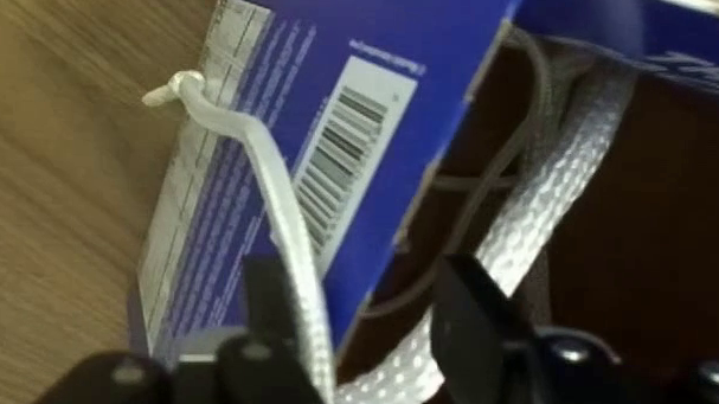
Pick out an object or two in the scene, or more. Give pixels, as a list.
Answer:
- strings (276, 198)

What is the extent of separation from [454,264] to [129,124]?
0.225 meters

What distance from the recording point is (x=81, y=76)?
13.57 inches

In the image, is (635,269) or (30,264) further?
(635,269)

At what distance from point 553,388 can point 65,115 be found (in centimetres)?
27.5

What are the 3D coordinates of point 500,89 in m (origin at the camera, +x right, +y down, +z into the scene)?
(0.058, -0.048, 0.386)

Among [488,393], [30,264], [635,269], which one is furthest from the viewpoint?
[635,269]

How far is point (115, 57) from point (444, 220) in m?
0.163

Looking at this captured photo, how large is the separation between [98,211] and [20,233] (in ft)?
0.114

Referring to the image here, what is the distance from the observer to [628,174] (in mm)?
405

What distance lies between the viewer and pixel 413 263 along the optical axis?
404 mm

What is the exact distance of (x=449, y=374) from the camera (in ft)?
0.550

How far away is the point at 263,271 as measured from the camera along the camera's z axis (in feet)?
0.515

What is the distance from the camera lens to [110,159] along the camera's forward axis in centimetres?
35.8

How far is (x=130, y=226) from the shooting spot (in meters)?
0.368

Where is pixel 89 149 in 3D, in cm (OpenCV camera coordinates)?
(-11.4, -2.2, 35.4)

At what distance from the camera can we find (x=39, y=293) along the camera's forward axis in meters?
0.363
